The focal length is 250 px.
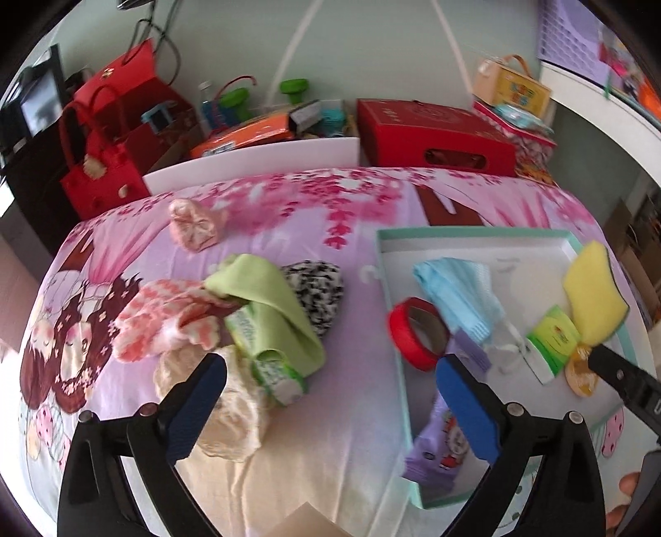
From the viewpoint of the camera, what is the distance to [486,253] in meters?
0.244

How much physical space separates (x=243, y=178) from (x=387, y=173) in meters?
0.227

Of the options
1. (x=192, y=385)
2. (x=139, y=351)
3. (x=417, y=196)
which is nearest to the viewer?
(x=192, y=385)

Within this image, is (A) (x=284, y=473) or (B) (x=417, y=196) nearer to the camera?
(A) (x=284, y=473)

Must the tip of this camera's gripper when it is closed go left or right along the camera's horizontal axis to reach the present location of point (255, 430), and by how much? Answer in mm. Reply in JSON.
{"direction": "left", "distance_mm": 45}

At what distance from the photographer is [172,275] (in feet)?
0.818

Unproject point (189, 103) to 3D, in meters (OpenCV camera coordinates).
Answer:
(-0.382, -0.493, 0.482)

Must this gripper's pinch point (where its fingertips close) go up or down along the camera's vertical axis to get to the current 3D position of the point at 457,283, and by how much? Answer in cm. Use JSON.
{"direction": "up", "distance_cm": 3.5}

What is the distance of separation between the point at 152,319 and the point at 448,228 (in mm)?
279

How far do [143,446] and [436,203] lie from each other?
1.168 feet

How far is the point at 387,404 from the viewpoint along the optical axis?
0.551 feet

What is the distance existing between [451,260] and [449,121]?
42.7 cm

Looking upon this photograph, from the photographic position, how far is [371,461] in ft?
0.471

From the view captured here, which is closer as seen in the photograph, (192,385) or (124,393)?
(192,385)

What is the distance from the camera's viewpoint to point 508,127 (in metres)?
0.404

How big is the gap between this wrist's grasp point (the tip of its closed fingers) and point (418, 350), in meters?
0.062

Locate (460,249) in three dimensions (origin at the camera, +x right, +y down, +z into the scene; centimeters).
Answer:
(14.2, -3.8, 24.9)

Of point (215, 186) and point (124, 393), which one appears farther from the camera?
point (215, 186)

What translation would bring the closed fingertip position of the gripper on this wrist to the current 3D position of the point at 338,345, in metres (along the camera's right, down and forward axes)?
(0.007, 0.014, 0.068)

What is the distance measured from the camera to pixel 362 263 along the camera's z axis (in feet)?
0.817

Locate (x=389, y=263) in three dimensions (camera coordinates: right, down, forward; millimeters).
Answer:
(59, -21, 244)

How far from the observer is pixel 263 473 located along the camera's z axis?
13.9 cm

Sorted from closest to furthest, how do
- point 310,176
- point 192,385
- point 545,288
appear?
1. point 192,385
2. point 545,288
3. point 310,176

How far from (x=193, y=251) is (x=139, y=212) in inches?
8.12

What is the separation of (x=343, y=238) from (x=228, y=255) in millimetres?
122

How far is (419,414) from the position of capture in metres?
0.159

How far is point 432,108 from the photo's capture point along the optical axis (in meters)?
0.485
